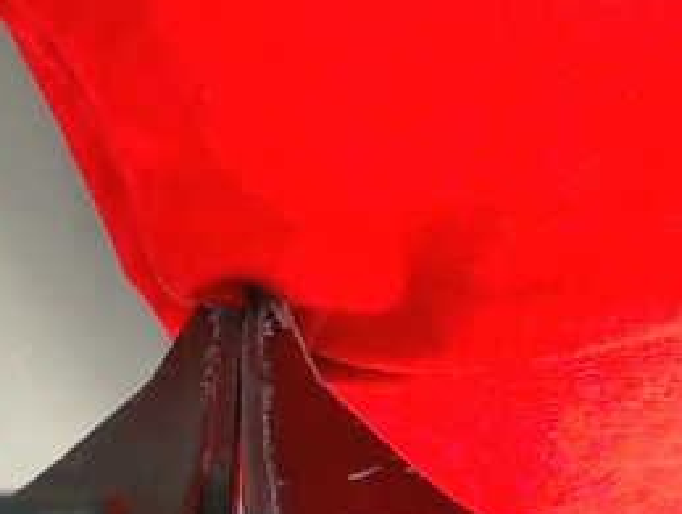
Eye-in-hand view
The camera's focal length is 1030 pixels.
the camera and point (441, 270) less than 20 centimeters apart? Yep.
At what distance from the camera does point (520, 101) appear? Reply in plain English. Relative to the camera, point (520, 101) sits at a depth of 12.9 centimeters.
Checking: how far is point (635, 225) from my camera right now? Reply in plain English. Point (635, 225) has a depth from the camera of 13.6 centimeters.
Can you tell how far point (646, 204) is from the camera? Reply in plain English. The camera is separated from point (646, 204) by 13.5 centimeters.
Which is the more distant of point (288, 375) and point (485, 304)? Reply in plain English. Of the two, point (288, 375) and point (485, 304), the farther is point (485, 304).
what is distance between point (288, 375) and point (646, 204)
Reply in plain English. A straight line from point (288, 375) to point (646, 204) would be 5.4 centimeters long.
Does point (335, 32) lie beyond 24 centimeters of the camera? Nope.
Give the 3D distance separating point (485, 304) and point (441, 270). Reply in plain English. Straight-line distance, point (485, 304) to point (441, 270): 0.8 centimeters.
